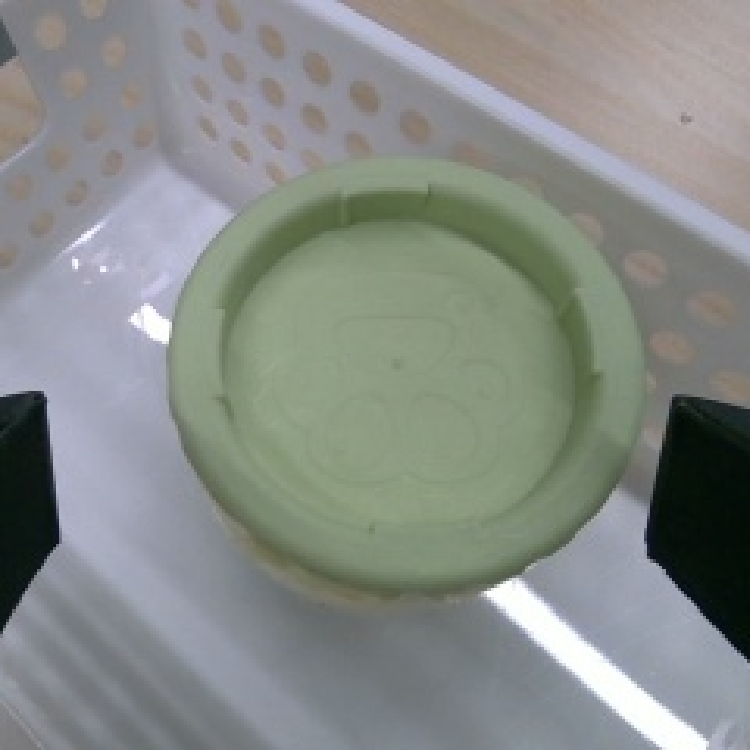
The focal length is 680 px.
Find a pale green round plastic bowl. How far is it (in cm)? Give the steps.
Position in the image: (404, 348)
Edges: (170, 378), (642, 378)
Size in the image = 642 - 170 = 472 px
True size ≈ 7.7 cm
Distance = focal length × true size / size in the image = 680 × 7.7 / 472 = 11.1 cm
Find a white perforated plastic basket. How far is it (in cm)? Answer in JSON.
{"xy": [207, 95], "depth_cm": 19.7}
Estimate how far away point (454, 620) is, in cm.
16.6
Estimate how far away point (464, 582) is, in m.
0.099
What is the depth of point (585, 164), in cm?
12.8
